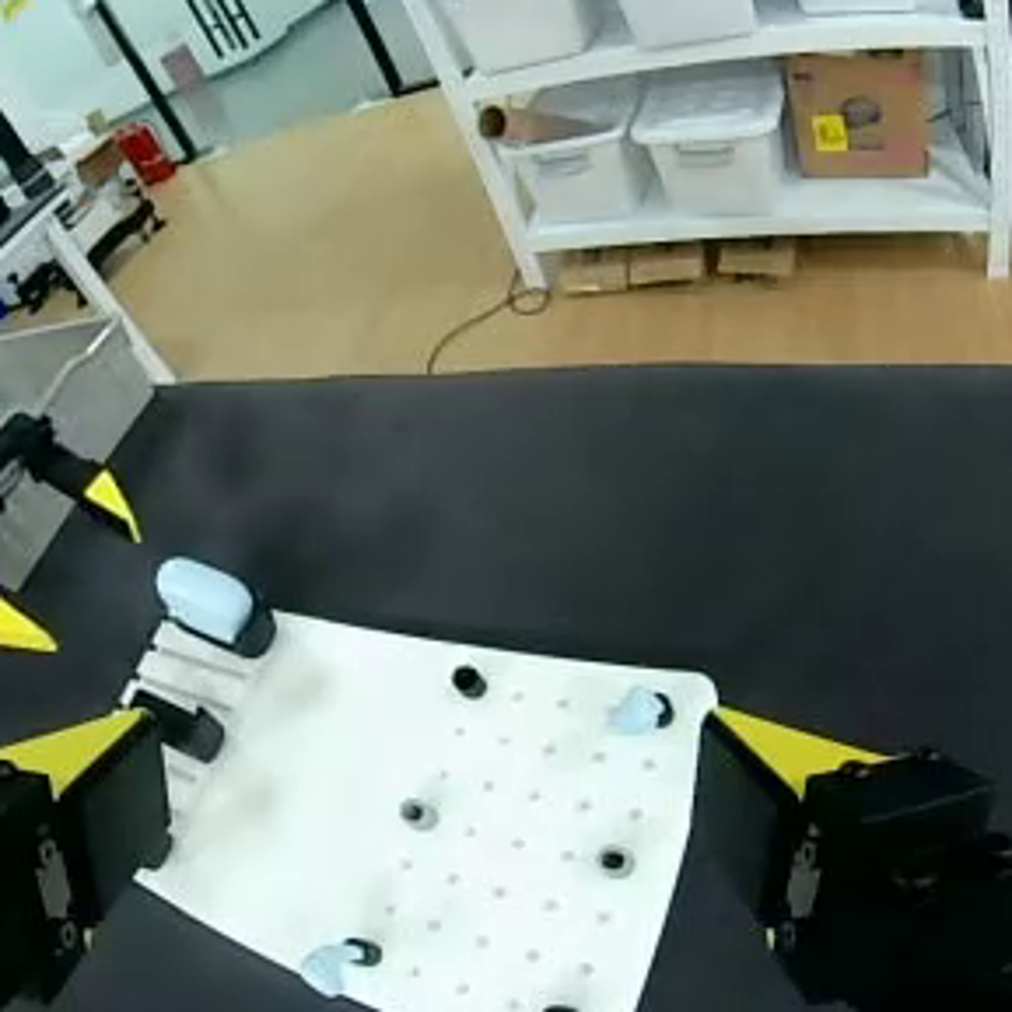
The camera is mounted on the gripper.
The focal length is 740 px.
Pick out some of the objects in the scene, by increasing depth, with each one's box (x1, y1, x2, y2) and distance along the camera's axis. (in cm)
light blue plastic part: [609, 686, 672, 735], 26.1 cm
light blue plastic part: [154, 557, 256, 644], 32.5 cm
white metal shelf: [529, 144, 991, 252], 125.1 cm
cardboard box: [784, 49, 928, 179], 125.9 cm
white storage bin: [630, 60, 784, 217], 131.1 cm
cardboard box: [714, 238, 798, 280], 154.4 cm
white storage bin: [511, 77, 651, 224], 155.0 cm
cardboard box: [627, 242, 707, 287], 166.0 cm
cardboard box: [557, 249, 630, 294], 176.3 cm

